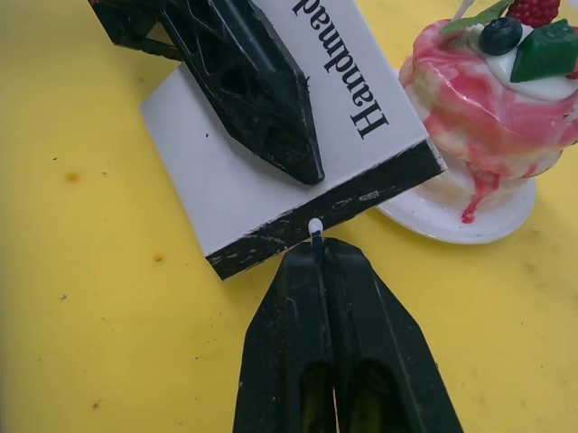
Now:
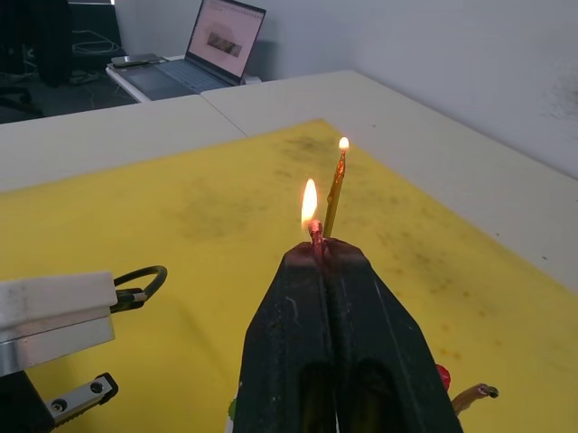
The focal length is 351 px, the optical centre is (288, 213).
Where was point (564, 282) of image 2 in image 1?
out of view
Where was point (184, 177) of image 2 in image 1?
out of view
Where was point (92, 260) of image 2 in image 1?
out of view
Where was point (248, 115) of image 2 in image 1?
out of view
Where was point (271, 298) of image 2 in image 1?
on the gripper
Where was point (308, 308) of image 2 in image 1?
on the gripper
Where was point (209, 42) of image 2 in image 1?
out of view
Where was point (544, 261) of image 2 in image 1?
out of view
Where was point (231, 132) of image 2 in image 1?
out of view
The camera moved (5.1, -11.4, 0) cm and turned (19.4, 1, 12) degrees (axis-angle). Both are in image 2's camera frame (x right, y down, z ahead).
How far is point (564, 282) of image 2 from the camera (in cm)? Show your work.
In image 1: out of view, so can't triangulate
Estimated depth ≈ 34.0 cm
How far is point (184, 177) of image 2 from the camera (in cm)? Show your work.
In image 1: out of view, so can't triangulate
Estimated depth ≈ 39.7 cm
